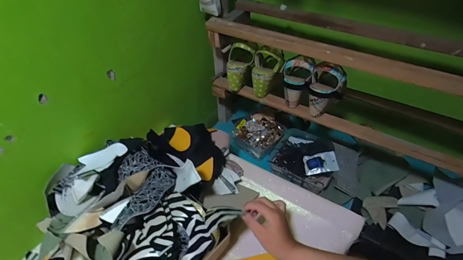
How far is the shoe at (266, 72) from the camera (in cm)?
76.4
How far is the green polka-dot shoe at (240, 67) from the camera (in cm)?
79.9
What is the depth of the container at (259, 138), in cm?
97.8
